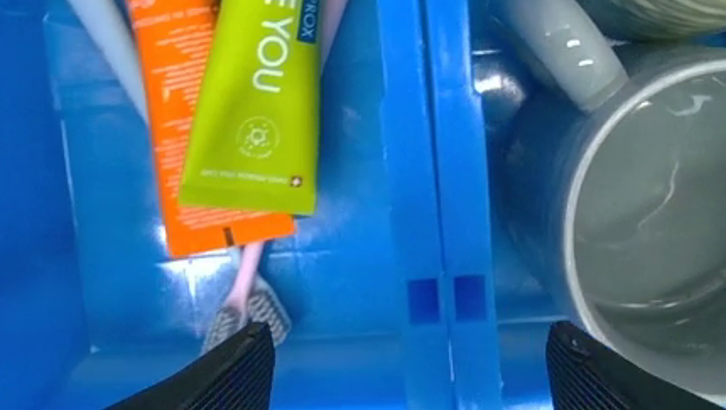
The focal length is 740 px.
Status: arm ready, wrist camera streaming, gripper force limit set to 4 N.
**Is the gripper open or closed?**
The gripper is open.

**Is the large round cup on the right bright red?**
No, the cup is grey.

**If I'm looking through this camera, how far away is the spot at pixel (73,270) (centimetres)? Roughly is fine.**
approx. 28 centimeters

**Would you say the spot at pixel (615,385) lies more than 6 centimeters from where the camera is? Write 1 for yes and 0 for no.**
1

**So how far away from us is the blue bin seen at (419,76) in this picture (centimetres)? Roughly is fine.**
approx. 16 centimeters

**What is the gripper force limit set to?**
4 N

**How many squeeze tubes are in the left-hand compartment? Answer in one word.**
Two

